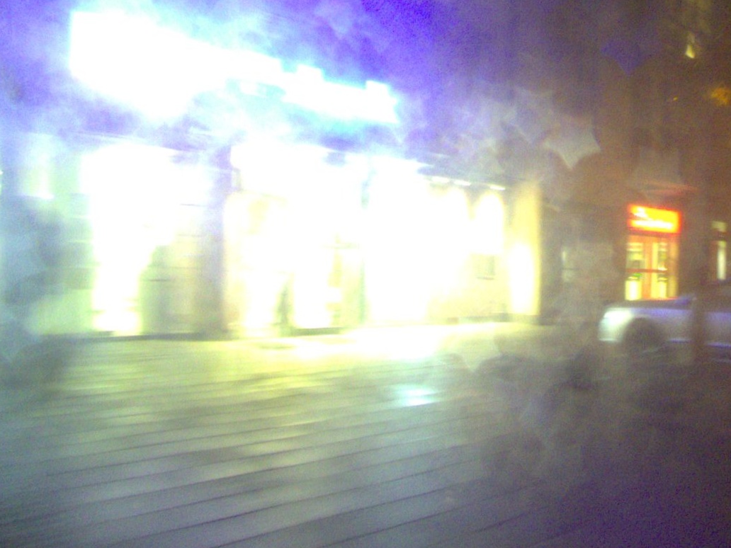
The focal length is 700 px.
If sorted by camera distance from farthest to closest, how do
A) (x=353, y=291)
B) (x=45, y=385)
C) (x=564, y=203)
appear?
1. (x=564, y=203)
2. (x=353, y=291)
3. (x=45, y=385)

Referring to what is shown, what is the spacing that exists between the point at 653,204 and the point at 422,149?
1045 cm

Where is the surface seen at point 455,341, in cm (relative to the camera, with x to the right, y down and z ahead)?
(144, 104, 1118)

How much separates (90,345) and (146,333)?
1.16m

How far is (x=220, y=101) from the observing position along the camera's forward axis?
279 inches

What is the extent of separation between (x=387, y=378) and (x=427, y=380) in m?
0.46

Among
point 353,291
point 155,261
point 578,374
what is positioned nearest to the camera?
point 578,374

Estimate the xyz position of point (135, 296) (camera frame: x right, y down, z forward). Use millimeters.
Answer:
(-3682, 347, 11387)

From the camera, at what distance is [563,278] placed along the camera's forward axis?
60.5ft

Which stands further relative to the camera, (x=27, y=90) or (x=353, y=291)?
(x=353, y=291)

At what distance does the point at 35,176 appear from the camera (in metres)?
9.71

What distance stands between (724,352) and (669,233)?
46.7 ft

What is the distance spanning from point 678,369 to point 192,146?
751cm

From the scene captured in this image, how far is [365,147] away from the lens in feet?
35.7

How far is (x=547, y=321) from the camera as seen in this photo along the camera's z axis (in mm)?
15087

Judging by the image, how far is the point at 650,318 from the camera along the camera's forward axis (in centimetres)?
1025

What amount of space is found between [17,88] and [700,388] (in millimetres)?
8881

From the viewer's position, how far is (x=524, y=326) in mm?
14021

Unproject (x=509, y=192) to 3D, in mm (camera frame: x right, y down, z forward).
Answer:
(3167, -1717, 15314)

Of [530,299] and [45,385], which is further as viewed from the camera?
[530,299]

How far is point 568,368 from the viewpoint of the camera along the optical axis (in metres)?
8.07

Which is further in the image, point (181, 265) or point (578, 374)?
point (181, 265)

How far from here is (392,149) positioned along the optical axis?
11258 millimetres
